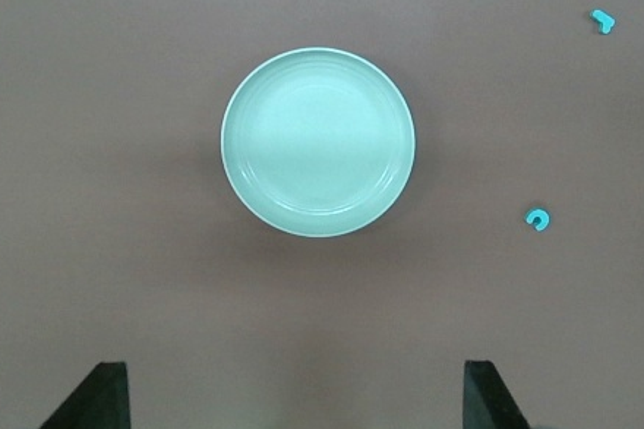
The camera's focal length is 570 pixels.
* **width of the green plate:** 19.8 centimeters
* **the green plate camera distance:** 59.7 centimeters
